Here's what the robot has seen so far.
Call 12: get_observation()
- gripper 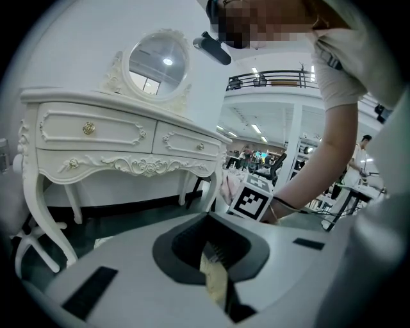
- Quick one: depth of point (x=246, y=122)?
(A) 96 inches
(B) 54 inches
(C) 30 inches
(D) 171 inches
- D
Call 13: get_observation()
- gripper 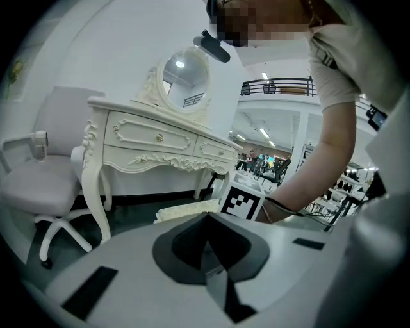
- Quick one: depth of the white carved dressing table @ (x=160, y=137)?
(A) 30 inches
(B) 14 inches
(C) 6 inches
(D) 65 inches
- B
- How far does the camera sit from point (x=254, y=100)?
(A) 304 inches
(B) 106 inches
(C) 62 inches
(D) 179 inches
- B
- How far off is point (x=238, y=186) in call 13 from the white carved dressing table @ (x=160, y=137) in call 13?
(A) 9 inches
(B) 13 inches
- B
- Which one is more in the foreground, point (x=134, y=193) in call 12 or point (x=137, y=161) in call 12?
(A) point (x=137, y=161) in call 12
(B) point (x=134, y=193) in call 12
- A
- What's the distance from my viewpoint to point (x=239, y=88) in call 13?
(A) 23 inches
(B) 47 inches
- B
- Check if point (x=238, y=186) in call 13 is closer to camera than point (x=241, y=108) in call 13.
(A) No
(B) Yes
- B
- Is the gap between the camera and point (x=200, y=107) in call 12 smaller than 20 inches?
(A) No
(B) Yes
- A
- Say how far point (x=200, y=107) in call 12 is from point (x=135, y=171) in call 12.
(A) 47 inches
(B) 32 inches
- B
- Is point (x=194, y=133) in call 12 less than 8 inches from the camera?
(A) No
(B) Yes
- A
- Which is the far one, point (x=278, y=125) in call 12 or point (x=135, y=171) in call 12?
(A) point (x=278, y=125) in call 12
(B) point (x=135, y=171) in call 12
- A
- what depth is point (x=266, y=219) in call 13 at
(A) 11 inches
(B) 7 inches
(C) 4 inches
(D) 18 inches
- B
